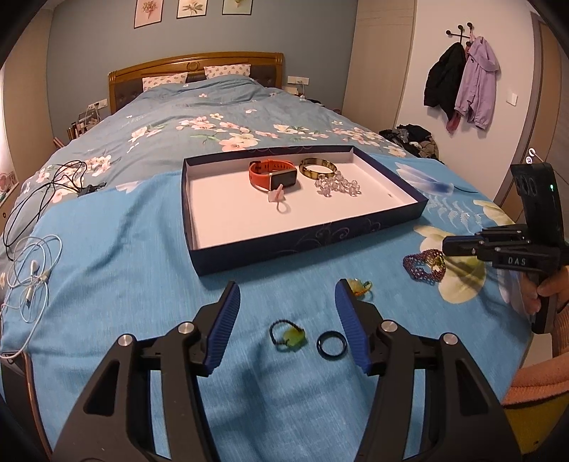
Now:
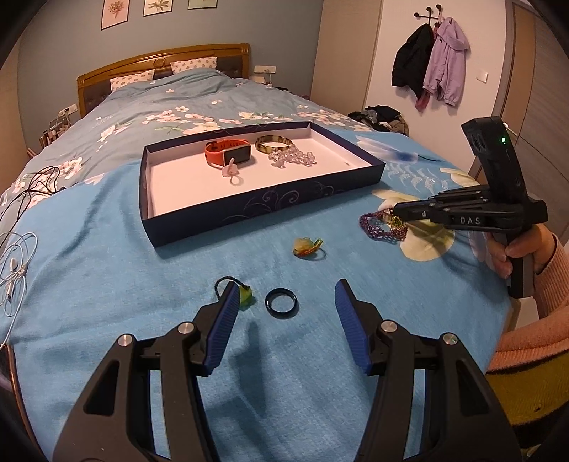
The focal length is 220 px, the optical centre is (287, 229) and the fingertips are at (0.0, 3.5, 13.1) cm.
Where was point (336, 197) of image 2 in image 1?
[382, 233]
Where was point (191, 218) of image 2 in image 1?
[242, 251]
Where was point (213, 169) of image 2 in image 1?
[257, 191]
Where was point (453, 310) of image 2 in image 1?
[479, 351]
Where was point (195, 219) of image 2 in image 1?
[245, 252]
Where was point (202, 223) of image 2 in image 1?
[252, 257]
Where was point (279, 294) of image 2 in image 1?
[329, 336]
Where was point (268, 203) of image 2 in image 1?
[320, 239]
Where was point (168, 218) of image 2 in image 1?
[218, 250]
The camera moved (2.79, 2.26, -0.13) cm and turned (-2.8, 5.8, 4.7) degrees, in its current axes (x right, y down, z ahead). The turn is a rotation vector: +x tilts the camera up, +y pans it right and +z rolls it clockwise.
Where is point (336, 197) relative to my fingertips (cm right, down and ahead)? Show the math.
In image 1: (382, 233)
Lens distortion: too large to triangulate
Depth ~ 25.2 cm
Right of the camera ~ 5.8 cm
Down from the camera ~ -3.7 cm
Offset = (right, down, depth) - fingertips = (5.8, -3.7, 25.2) - (0.0, 3.5, 13.1) = (5.8, -7.2, 12.1) cm
Would the fingertips close on that exact spot? no
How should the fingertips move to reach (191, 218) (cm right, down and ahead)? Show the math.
In image 1: (242, 251)
Lens distortion: too large to triangulate
Depth ~ 17.2 cm
Right of the camera ~ -8.0 cm
Down from the camera ~ -0.9 cm
Offset = (right, down, depth) - fingertips = (-8.0, -0.9, 17.2) - (0.0, 3.5, 13.1) = (-8.0, -4.4, 4.1) cm
Would the fingertips close on that exact spot? no
